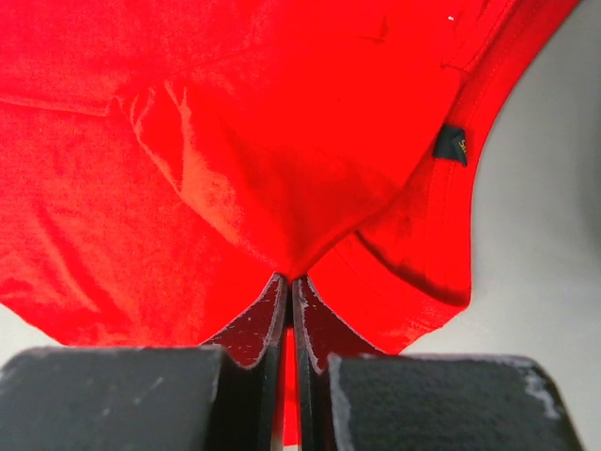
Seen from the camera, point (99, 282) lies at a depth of 28 centimeters.
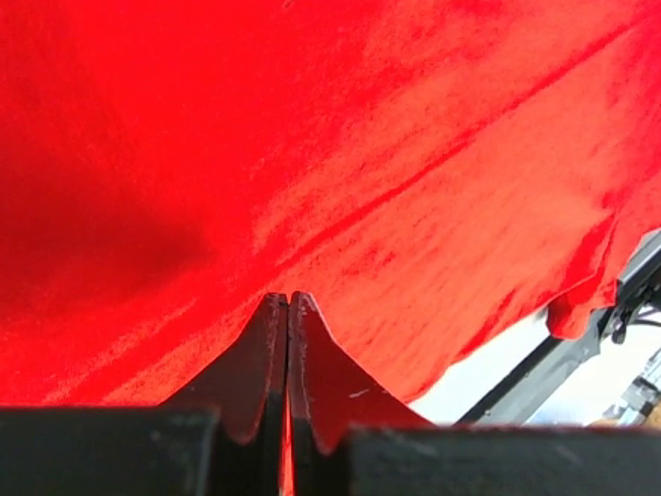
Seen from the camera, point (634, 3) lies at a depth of 24 centimeters.
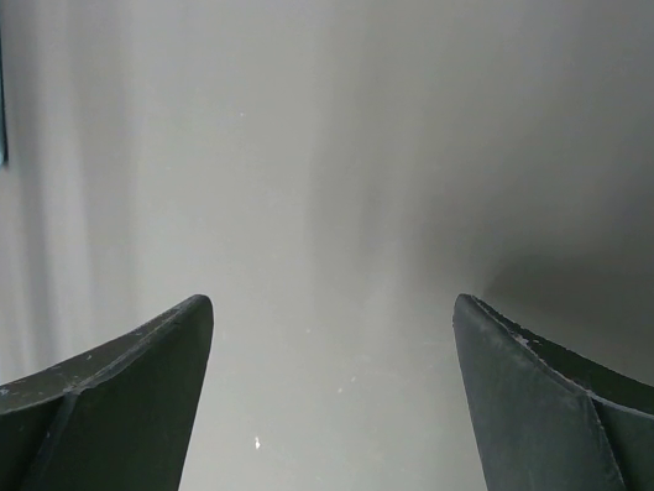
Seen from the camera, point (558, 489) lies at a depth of 8 centimeters.
